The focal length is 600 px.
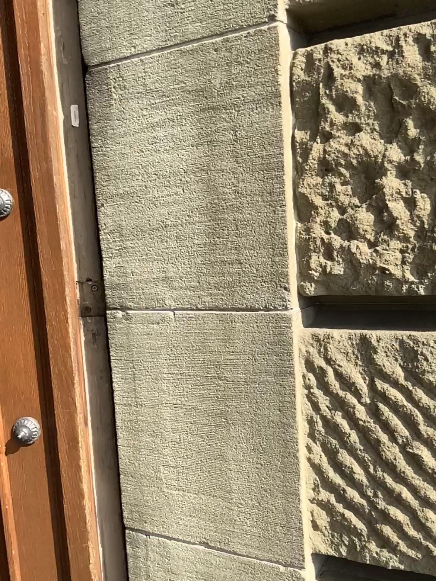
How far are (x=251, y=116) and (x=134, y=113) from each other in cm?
27

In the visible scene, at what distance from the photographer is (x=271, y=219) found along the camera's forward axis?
43.3 inches

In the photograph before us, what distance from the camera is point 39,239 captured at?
4.25ft

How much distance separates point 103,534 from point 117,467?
7.6 inches

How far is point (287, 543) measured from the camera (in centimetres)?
116

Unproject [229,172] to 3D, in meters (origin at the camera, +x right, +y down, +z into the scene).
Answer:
(0.02, -0.22, 1.13)

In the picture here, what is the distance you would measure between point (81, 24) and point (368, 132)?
0.66 meters

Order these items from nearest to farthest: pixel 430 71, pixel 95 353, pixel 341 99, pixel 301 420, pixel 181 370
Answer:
pixel 430 71
pixel 341 99
pixel 301 420
pixel 181 370
pixel 95 353

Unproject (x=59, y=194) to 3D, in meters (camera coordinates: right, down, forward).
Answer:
(-0.34, -0.21, 1.30)

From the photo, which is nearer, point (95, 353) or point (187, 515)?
point (187, 515)

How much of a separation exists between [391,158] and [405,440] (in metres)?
0.49

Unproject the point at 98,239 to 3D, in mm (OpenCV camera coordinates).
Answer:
(-265, -113, 1325)

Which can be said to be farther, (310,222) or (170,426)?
(170,426)

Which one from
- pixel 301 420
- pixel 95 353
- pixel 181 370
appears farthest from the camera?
pixel 95 353

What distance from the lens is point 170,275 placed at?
1220 mm

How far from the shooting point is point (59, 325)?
133cm

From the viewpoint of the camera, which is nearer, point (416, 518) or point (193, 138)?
point (416, 518)

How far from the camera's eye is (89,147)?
1295mm

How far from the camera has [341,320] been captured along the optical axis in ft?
3.68

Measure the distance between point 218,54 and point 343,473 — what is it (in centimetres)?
81

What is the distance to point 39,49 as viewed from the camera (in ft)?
4.20

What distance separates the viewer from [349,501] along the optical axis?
111 centimetres

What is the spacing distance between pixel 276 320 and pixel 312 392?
0.15 m
